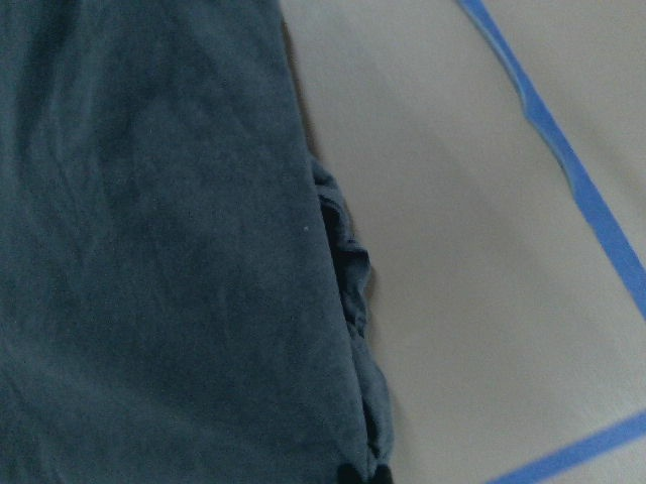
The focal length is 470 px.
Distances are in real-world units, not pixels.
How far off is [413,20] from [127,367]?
0.203 metres

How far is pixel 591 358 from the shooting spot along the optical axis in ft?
0.659

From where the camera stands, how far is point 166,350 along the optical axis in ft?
0.704

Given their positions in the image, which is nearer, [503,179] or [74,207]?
[503,179]

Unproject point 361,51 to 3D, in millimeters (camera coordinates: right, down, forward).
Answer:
(17, -84, 207)

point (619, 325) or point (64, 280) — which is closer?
point (619, 325)

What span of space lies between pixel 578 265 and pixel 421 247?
2.61 inches

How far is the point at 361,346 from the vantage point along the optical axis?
0.204 meters

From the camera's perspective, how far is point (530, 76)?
7.75 inches

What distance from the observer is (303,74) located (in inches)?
8.32

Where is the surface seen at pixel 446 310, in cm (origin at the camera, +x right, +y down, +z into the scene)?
(5.5, 3.1, 20.9)

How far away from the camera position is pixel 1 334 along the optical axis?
9.10 inches

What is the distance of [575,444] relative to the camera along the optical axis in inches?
8.04

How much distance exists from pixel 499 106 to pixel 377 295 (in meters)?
0.098

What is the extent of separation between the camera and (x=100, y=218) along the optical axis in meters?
0.223

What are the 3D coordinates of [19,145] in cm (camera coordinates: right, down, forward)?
(-15.1, -4.7, 23.1)

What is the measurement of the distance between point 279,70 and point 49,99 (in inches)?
4.57

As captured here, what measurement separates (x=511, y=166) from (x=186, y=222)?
146 millimetres

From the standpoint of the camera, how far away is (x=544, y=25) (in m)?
0.195

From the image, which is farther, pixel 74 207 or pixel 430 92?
pixel 74 207

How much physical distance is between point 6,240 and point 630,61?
0.298 metres
